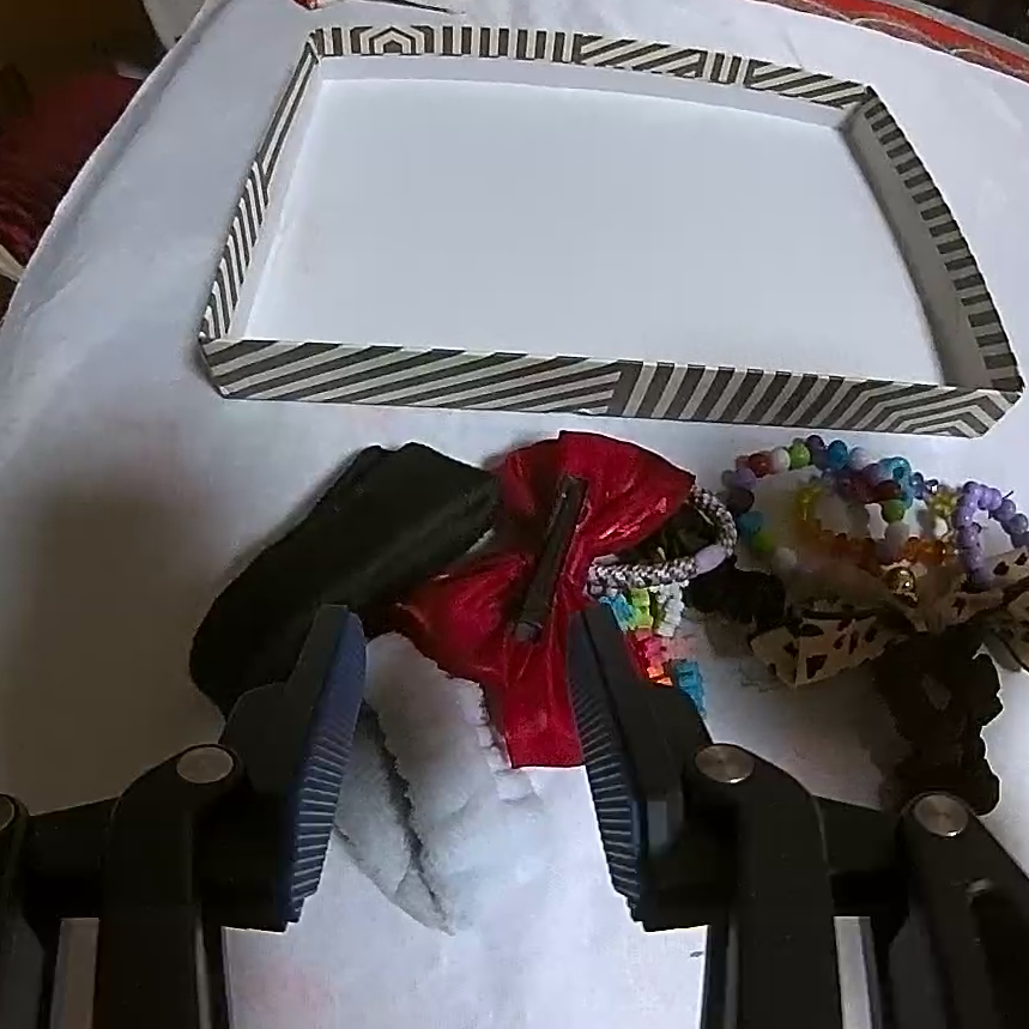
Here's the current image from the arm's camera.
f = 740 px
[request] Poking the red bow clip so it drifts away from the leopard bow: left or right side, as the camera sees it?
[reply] Right.
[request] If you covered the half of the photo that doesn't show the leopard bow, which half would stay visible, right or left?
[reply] Right.
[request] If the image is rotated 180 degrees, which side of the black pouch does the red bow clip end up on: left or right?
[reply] Left.
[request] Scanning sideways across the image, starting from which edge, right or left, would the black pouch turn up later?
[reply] Right.
